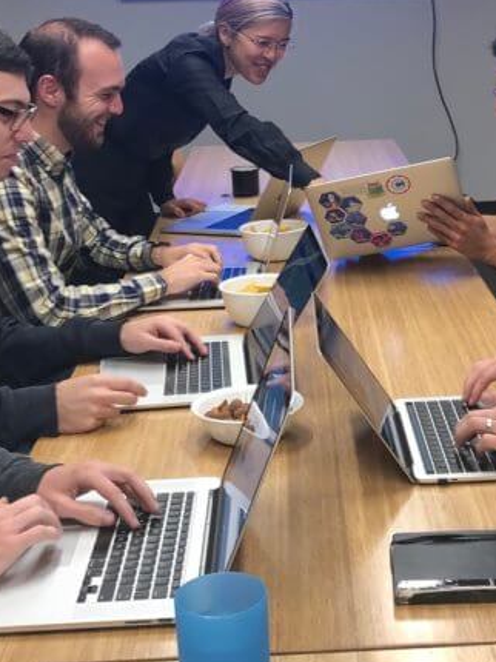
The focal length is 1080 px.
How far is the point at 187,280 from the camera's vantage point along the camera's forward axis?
7.58 feet

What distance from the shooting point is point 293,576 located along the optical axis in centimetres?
131

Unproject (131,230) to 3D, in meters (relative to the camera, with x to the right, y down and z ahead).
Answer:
(-0.35, -0.31, 3.29)

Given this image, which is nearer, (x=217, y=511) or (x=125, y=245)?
(x=217, y=511)

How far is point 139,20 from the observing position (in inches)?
226

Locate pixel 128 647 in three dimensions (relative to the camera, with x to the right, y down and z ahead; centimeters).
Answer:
(-12, 32, 119)

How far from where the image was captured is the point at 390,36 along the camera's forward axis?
5.72 m

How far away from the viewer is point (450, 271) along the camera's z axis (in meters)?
2.55

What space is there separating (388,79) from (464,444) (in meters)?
4.53

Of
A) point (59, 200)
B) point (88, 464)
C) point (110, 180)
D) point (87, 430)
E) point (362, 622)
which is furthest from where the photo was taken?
point (110, 180)

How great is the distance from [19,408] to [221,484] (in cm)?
52

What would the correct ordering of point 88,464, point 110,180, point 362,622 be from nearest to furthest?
point 362,622, point 88,464, point 110,180

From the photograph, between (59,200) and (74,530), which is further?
(59,200)

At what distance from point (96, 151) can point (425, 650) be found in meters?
2.29

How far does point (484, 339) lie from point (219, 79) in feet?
5.15

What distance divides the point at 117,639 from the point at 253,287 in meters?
1.06

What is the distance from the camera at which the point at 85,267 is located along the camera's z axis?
109 inches

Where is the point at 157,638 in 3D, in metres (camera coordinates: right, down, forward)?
(-0.09, 0.32, 1.20)

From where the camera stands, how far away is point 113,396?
1.76 m

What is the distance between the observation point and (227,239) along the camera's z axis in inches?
115

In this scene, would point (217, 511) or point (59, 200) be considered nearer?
point (217, 511)

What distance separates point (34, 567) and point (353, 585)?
38cm

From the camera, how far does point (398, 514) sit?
1.43 m
